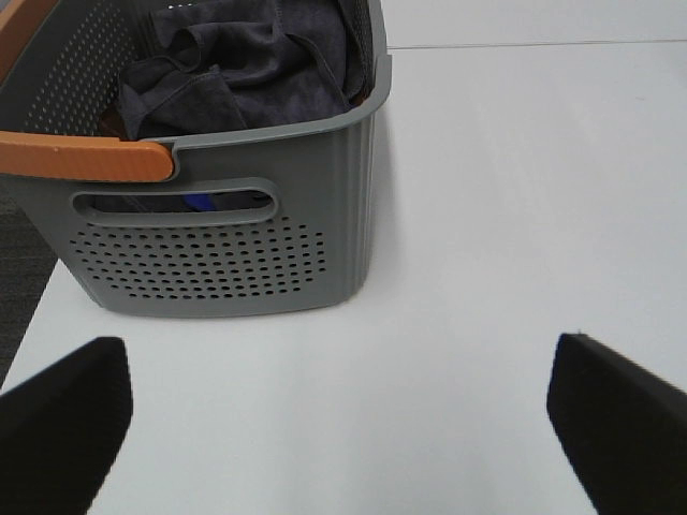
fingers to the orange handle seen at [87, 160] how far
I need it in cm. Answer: 21.8 cm, roughly.
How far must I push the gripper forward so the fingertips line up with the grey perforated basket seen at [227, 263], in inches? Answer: Around 9.2 in to go.
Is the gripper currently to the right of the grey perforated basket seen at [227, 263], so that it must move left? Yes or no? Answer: yes
